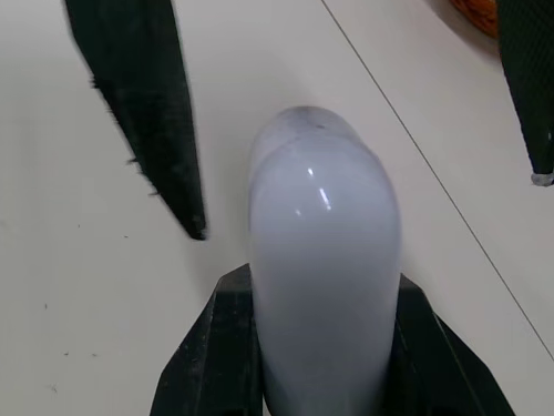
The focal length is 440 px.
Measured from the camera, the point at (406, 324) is 67 millimeters away.
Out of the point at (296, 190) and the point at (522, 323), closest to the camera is the point at (296, 190).
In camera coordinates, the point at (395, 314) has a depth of 66 millimeters.
